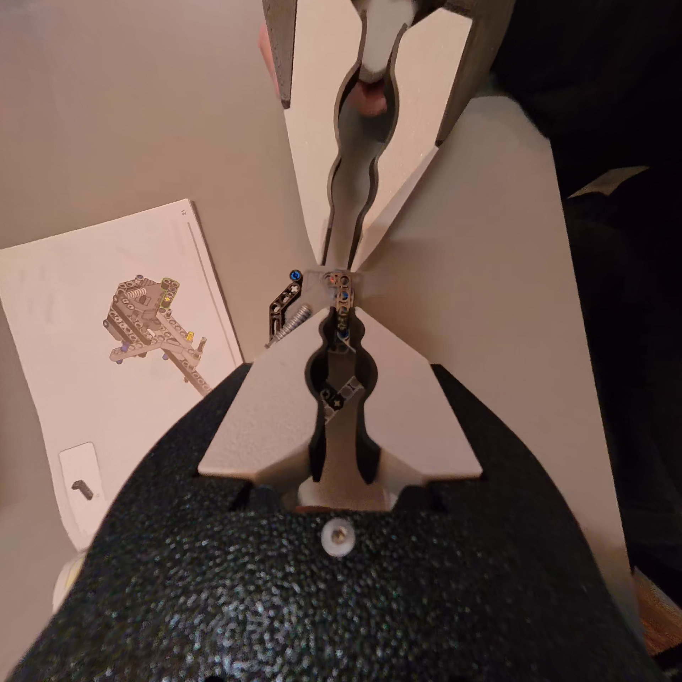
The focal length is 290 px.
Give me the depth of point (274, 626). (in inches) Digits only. 1.6
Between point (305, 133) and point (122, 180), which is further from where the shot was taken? point (122, 180)
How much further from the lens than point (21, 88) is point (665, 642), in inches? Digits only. 16.0
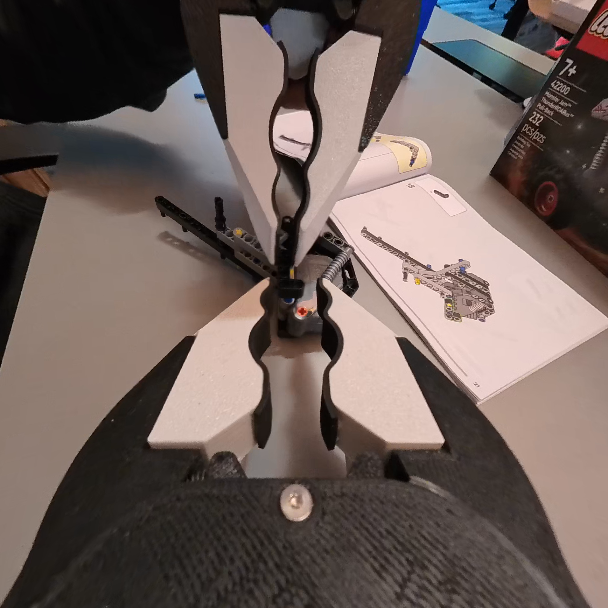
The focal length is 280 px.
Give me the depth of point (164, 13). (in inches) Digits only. 7.1
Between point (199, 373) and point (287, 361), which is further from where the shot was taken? point (287, 361)
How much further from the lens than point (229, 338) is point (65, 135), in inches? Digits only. 9.0
